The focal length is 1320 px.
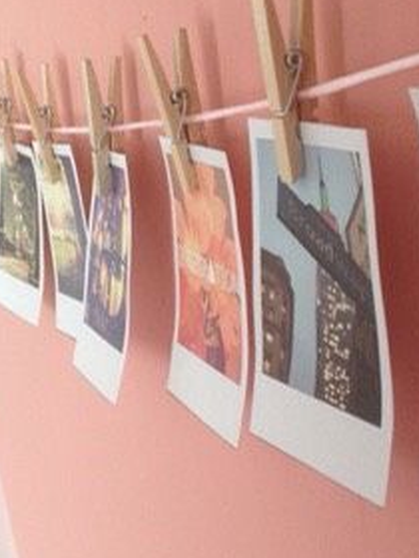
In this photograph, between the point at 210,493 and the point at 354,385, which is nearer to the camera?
the point at 354,385

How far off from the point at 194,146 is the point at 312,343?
0.46 feet

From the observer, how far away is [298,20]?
52 cm

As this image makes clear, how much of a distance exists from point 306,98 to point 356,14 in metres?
0.04

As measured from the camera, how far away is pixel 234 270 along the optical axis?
25.3 inches

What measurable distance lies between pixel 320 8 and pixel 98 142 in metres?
0.26

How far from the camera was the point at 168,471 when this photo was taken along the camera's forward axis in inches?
35.4

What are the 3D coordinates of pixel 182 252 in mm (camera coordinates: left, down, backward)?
(14, -15, -716)

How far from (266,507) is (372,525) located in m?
0.13

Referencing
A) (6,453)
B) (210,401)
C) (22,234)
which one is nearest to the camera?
(210,401)

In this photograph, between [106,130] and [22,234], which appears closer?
[106,130]

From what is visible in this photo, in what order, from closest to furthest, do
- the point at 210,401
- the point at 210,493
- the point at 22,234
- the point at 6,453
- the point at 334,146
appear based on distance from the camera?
the point at 334,146
the point at 210,401
the point at 210,493
the point at 22,234
the point at 6,453

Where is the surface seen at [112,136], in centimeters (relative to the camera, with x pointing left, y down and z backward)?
(6, -9, -81)

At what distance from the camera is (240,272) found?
24.8 inches

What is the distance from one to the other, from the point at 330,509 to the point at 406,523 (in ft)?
0.25

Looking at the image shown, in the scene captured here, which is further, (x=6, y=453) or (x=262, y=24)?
(x=6, y=453)

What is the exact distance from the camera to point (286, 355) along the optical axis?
1.93ft

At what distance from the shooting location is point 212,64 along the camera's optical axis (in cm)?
67

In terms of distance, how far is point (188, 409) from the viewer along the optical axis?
31.0 inches

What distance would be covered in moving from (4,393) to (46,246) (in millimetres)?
396

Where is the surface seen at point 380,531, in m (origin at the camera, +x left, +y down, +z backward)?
(-0.08, 0.12, -0.60)

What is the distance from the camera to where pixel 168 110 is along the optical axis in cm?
66

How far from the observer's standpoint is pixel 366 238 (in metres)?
0.50
